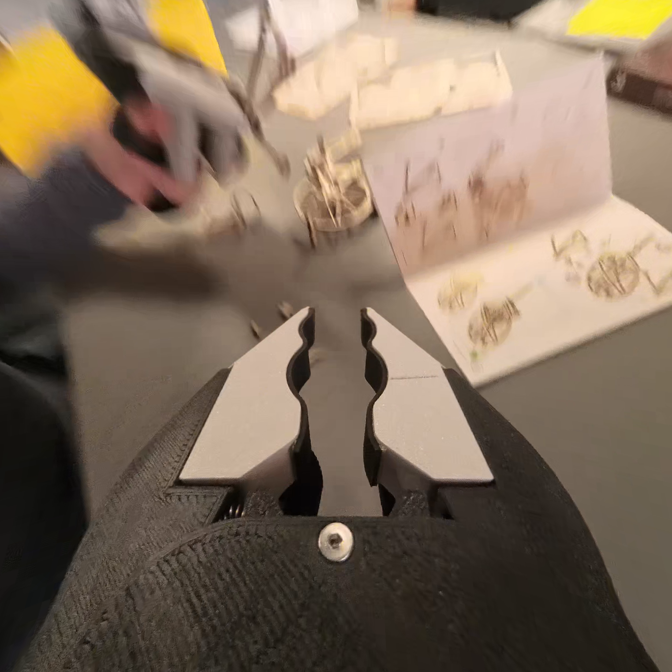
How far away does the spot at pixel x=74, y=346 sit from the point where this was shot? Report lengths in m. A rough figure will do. 0.26
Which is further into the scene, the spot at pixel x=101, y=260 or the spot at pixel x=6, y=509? spot at pixel x=101, y=260
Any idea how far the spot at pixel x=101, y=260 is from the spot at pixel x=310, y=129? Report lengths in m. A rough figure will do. 0.27
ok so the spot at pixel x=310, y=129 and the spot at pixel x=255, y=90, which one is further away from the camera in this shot spot at pixel x=255, y=90
